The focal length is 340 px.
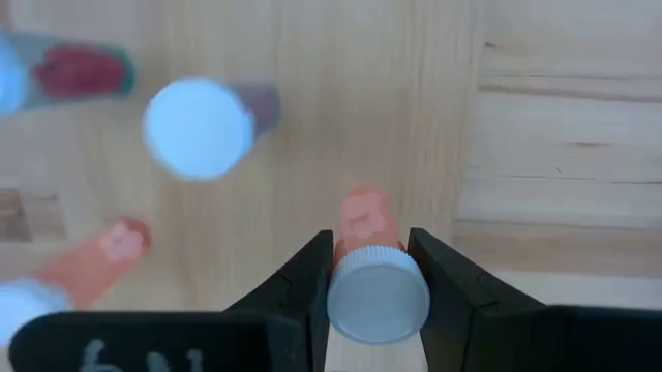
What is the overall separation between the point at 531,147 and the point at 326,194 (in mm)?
126

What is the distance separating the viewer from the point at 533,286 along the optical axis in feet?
0.744

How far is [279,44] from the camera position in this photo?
143mm

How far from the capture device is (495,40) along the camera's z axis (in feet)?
0.582

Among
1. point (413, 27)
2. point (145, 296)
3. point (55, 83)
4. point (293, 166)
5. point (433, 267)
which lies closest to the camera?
point (433, 267)

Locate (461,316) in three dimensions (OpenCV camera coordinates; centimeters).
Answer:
(2.5, 2.6, 6.6)

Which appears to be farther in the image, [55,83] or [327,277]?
[55,83]

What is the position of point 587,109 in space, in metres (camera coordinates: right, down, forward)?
(0.143, -0.044, 0.187)

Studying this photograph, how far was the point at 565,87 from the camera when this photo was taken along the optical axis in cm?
18.4

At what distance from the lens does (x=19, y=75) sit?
0.305 ft

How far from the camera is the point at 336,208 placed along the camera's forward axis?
168 mm

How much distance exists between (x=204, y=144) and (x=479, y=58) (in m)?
0.118

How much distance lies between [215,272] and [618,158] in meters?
0.242

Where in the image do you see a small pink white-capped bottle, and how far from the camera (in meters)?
(368, 271), 0.079 meters

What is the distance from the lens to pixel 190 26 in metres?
0.143

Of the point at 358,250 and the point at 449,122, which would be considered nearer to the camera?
the point at 358,250

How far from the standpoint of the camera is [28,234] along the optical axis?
0.742 ft

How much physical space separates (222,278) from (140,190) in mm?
63
